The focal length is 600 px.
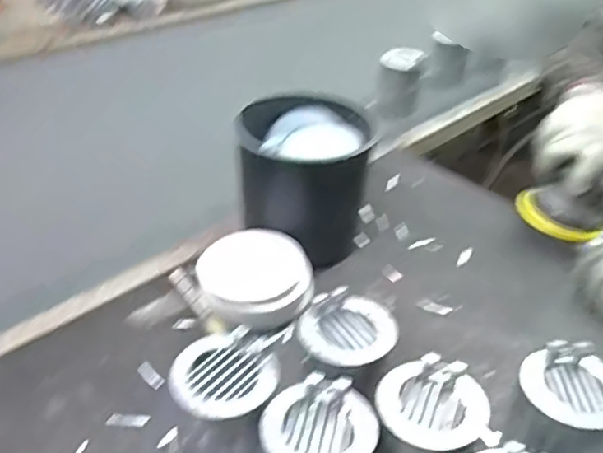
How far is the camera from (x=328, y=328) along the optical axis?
1.836 ft

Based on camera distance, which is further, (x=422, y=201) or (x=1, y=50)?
(x=1, y=50)

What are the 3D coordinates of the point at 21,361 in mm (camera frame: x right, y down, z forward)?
(-298, 144, 647)

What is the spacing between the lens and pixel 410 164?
1.029 m

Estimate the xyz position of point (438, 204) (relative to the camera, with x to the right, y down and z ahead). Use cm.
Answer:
(21.7, -3.4, 94.1)

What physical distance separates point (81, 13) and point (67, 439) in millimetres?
1427

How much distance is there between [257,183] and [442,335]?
30.0 centimetres

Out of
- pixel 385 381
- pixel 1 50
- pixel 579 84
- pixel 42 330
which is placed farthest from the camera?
pixel 1 50

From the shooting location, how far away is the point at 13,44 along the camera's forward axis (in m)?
1.384

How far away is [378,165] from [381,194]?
0.249 feet

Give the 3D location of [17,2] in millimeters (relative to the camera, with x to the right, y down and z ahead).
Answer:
(-713, -561, 1523)

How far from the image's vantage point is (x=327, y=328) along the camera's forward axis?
0.559 meters

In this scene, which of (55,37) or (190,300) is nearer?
(190,300)

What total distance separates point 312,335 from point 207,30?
4.152 feet

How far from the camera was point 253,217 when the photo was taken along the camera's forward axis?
0.793m

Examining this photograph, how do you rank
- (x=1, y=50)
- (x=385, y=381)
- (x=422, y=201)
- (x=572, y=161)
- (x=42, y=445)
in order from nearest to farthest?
1. (x=385, y=381)
2. (x=42, y=445)
3. (x=572, y=161)
4. (x=422, y=201)
5. (x=1, y=50)

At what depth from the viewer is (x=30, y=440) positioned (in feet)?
1.896

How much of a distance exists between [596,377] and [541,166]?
13.79 inches

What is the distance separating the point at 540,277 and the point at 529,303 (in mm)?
60

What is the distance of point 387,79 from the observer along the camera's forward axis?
49.34 inches

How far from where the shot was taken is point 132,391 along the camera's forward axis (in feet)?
2.066

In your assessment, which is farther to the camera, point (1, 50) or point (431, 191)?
point (1, 50)

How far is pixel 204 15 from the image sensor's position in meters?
1.721
